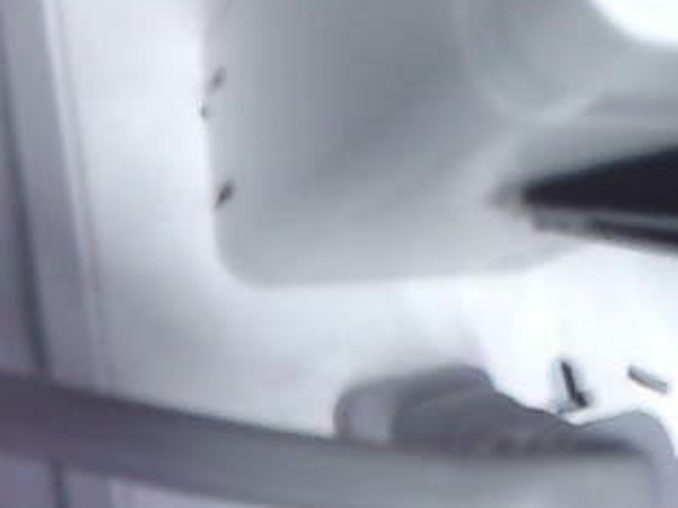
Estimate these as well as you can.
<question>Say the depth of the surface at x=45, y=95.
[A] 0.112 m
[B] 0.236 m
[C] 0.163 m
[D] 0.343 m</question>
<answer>A</answer>
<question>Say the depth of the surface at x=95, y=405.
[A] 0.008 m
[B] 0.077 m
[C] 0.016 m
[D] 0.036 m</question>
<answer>B</answer>
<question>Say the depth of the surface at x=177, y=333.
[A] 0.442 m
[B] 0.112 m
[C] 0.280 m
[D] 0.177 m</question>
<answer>B</answer>
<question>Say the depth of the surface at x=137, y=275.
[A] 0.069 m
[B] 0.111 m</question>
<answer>B</answer>
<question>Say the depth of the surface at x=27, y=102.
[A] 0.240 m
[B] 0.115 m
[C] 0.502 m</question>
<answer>B</answer>
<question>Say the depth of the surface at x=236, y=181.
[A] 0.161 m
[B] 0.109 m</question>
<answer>B</answer>
